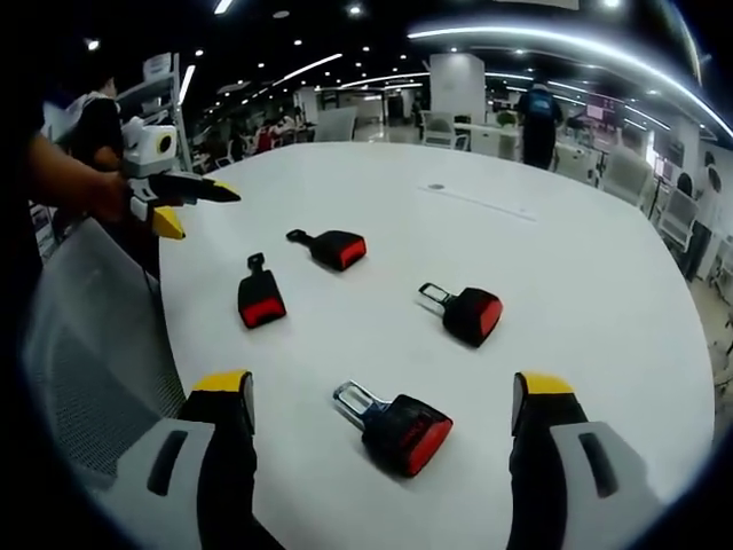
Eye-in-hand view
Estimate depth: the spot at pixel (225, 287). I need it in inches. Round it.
Roughly 12 inches.
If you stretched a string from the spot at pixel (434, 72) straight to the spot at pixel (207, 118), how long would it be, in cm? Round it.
Roughly 562 centimetres.
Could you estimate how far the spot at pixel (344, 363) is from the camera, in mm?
Roughly 204 millimetres.
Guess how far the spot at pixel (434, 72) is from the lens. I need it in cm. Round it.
Roughly 381 centimetres.
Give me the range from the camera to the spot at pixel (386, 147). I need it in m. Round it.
Roughly 1.20 metres.
